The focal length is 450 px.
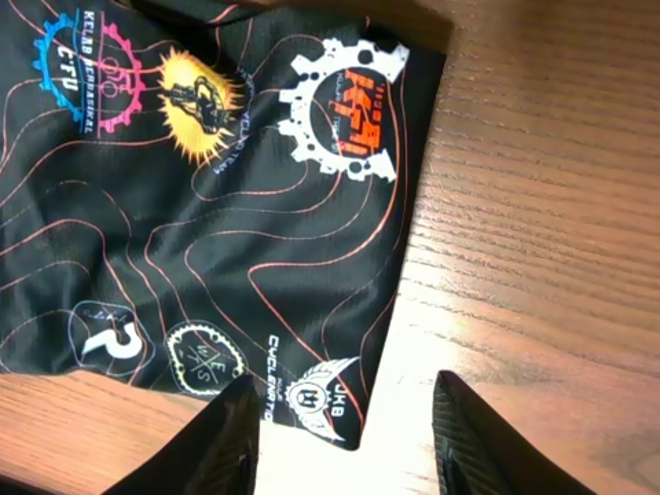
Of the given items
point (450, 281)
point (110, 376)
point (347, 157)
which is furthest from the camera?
point (110, 376)

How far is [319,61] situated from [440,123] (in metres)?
0.048

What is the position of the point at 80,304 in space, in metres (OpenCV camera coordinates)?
(-0.119, 0.027, 0.215)

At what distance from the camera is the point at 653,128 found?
0.470ft

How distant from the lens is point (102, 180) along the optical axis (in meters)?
0.191

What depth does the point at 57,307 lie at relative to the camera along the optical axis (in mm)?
217

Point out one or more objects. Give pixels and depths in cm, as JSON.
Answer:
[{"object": "winged logo", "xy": [318, 399], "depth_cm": 19.6}]

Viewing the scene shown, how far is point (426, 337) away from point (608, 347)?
0.073 metres

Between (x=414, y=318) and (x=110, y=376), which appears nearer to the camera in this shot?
(x=414, y=318)

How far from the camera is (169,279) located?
0.200m

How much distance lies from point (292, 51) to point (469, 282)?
11.1 cm

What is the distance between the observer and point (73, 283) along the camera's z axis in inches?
8.29

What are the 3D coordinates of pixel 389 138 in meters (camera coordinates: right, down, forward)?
(0.021, -0.039, 0.157)

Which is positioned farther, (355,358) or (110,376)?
(110,376)

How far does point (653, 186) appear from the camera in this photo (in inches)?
5.90

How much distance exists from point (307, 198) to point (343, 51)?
0.054 meters

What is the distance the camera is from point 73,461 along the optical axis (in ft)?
0.968

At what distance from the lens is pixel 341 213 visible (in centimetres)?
17.1
